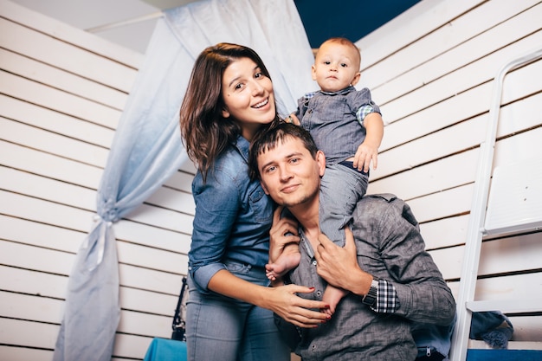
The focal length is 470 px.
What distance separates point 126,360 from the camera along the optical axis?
8.64ft

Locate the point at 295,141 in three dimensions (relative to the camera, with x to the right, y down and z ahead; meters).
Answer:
(0.08, -0.12, 1.49)

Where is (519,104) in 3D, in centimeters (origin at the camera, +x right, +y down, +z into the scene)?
(100, -31, 189)

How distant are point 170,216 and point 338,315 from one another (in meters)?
1.80

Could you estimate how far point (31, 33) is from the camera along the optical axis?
8.77 feet

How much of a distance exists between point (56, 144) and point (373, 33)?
1938 millimetres

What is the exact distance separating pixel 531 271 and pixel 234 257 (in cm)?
107

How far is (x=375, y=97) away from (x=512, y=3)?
834 mm

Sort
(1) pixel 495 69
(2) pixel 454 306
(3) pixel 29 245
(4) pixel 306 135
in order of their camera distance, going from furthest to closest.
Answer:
(3) pixel 29 245
(1) pixel 495 69
(4) pixel 306 135
(2) pixel 454 306

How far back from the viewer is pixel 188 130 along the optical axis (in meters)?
1.56

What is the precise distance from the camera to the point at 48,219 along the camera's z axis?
258cm

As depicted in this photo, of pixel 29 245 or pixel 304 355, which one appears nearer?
pixel 304 355

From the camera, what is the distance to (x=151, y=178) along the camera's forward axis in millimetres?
2621

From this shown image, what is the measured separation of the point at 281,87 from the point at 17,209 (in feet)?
5.10

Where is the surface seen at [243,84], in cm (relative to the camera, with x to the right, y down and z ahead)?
(-9, -32, 157)

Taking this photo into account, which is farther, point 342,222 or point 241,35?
point 241,35

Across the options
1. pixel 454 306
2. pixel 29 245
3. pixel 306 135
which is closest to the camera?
pixel 454 306

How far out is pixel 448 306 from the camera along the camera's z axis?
50.2 inches

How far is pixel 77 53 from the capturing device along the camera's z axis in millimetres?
2783

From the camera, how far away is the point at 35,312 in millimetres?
2473

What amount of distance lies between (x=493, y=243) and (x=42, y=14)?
264 centimetres

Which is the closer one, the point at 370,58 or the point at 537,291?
the point at 537,291

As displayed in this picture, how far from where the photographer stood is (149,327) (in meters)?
2.73
